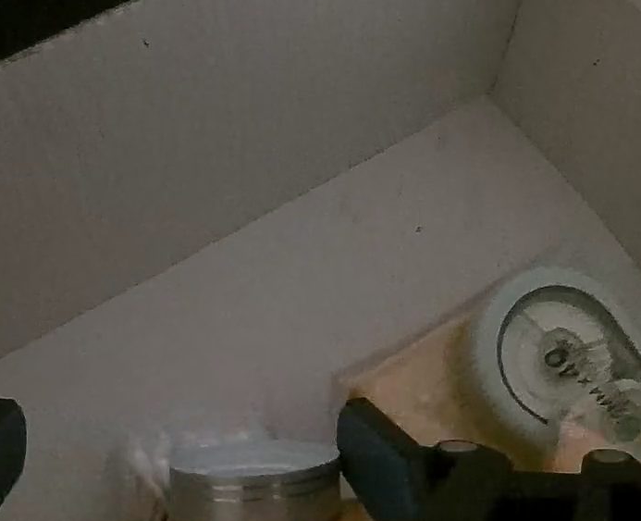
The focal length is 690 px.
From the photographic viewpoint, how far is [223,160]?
20.2cm

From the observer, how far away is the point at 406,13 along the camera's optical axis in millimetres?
201

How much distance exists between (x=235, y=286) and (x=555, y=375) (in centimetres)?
10.8

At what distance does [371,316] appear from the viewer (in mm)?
228

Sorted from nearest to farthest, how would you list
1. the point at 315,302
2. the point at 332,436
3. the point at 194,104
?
the point at 194,104, the point at 332,436, the point at 315,302

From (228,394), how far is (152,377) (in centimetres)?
2.5

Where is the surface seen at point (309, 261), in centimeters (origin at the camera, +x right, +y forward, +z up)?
(-0.4, 23.6, 0.0)

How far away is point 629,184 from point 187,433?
0.174 metres

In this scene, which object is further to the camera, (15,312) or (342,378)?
(342,378)

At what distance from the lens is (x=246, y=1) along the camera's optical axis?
0.159m

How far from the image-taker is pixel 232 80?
17.8cm

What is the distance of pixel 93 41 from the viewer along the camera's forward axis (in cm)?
14.0

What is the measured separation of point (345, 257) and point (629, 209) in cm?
10.8

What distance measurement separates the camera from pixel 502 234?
247mm

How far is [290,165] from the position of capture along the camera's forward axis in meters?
0.226

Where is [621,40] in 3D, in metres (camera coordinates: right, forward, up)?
(0.100, 0.202, 0.069)

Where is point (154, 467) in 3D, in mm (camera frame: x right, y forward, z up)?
(-43, 177, -56)

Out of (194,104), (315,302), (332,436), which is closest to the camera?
(194,104)

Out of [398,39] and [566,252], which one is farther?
[566,252]

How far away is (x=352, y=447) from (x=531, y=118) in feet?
0.577

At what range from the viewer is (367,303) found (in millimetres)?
230

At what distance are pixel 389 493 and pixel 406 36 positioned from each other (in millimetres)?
146
